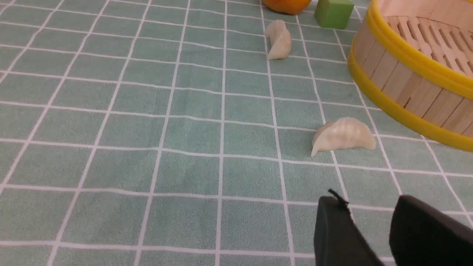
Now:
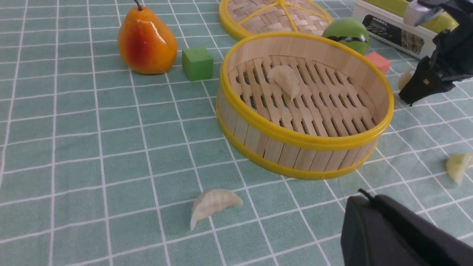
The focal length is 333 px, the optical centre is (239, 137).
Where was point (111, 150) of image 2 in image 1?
[234, 65]
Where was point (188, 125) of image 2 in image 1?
[315, 63]
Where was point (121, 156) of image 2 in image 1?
[243, 73]
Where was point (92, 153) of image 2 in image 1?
[216, 64]
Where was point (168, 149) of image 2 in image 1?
[292, 78]
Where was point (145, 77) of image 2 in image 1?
[275, 14]
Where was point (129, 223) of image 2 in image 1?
[244, 131]
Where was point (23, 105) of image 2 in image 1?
[157, 11]
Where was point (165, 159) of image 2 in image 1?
[288, 86]
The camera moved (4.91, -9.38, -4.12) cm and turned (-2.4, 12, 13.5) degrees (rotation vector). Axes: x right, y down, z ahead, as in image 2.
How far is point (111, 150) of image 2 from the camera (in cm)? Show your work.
Match in image 1: (234, 65)
Lens distortion: small
Without the rotation = (234, 65) rotated by (2.4, -12, -13.5) degrees = (144, 60)
Shift in y = 60 - 150 = -90 px
Pixels from centre = 60 - 137 = -77 px
Depth = (focal length * move down - pixels from centre * move ahead) / shift = (333 * (-9.38) - (-77) * (-4.12)) / (-90) = (-3123.54 - 317.24) / (-90) = -3440.78 / (-90) = 38.2 cm
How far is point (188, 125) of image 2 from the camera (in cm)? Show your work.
Match in image 1: (315, 63)
Lens distortion: small
Without the rotation = (315, 63) rotated by (2.4, -12, -13.5) degrees = (224, 42)
Shift in y = 42 - 125 = -83 px
Pixels from centre = 42 - 137 = -95 px
Depth = (focal length * move down - pixels from centre * move ahead) / shift = (333 * (-9.38) - (-95) * (-4.12)) / (-83) = (-3123.54 - 391.4) / (-83) = -3514.94 / (-83) = 42.3 cm
